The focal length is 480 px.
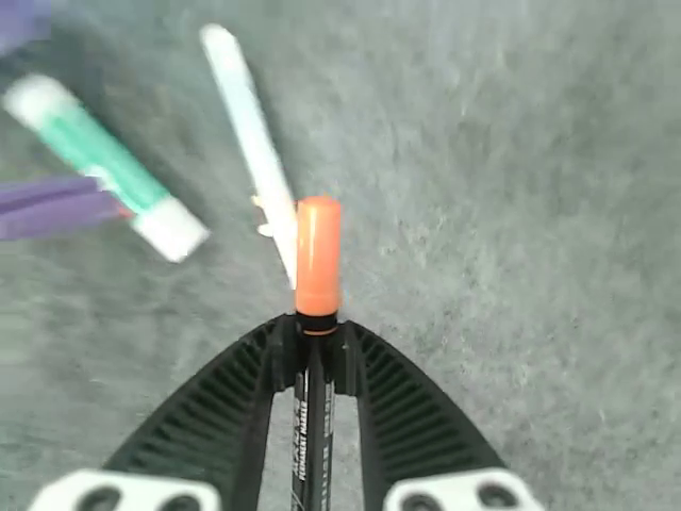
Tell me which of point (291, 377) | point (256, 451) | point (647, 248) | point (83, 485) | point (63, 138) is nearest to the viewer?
point (83, 485)

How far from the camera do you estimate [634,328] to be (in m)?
0.228

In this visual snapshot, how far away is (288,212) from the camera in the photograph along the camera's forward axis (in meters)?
0.202

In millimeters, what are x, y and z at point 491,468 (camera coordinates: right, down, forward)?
(23, 35, 80)

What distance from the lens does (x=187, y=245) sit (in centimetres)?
19.6

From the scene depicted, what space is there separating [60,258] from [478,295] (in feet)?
0.620

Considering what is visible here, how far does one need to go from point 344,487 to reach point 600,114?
0.708 ft

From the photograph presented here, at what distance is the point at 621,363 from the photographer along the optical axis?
233 millimetres

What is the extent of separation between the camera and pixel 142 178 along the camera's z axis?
18.9 centimetres

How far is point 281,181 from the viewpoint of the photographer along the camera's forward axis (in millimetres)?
197

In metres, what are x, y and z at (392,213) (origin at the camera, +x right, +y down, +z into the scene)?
(0.018, -0.019, 0.210)

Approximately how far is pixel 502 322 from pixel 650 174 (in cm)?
8.9

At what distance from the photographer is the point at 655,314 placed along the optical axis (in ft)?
0.740

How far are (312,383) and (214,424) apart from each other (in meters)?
0.037

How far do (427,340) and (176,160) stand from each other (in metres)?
0.138

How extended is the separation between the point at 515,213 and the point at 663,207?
2.53 inches

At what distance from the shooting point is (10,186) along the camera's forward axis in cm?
20.4

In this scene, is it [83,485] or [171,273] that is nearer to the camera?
[83,485]

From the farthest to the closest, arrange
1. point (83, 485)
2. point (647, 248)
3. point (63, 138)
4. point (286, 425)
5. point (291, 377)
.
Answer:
point (286, 425) → point (647, 248) → point (63, 138) → point (291, 377) → point (83, 485)

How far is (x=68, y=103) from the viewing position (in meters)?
0.179

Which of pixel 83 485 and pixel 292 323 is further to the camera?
pixel 292 323

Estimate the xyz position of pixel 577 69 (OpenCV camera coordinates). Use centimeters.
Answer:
(9.0, -7.4, 19.2)

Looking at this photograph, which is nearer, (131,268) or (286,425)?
(131,268)
